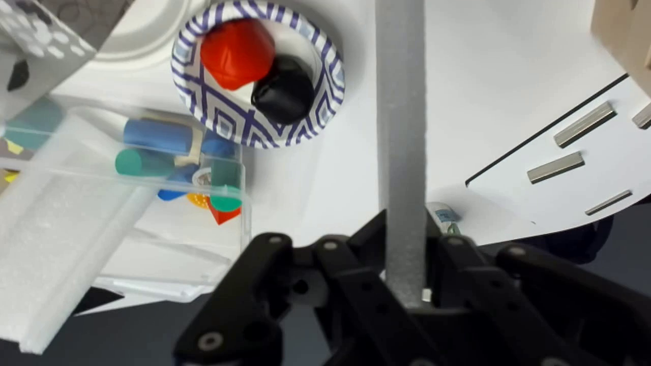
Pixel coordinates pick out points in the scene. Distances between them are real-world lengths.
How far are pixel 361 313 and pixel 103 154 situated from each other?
353 millimetres

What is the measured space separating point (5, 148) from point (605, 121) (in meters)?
0.579

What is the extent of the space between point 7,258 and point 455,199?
1.663 ft

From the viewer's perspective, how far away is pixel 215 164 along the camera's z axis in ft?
1.161

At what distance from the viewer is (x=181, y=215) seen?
530mm

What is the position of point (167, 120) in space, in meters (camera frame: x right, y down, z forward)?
(-0.167, -0.067, 0.388)

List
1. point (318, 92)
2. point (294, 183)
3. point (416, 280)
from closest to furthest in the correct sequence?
1. point (416, 280)
2. point (318, 92)
3. point (294, 183)

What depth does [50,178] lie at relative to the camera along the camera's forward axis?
0.362 meters

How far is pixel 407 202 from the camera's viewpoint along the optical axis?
0.430ft

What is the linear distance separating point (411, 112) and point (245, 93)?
265 mm

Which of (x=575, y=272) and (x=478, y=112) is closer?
(x=575, y=272)

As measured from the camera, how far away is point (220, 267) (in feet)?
2.130

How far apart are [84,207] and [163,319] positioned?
52.72 inches

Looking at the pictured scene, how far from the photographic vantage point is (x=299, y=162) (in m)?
0.451

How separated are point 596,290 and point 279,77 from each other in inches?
10.58

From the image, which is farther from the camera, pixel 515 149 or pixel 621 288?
pixel 515 149

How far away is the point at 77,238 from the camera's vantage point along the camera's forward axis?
1.275 ft

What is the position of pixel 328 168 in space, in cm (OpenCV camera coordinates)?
(0.1, -2.0, 45.8)

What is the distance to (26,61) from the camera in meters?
0.194

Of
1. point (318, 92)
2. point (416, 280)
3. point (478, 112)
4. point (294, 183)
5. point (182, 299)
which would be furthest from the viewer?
point (182, 299)

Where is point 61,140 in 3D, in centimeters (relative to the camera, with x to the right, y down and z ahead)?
(-24.9, -4.2, 34.9)

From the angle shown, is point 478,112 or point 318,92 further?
point 478,112

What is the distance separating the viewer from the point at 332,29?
0.320 metres
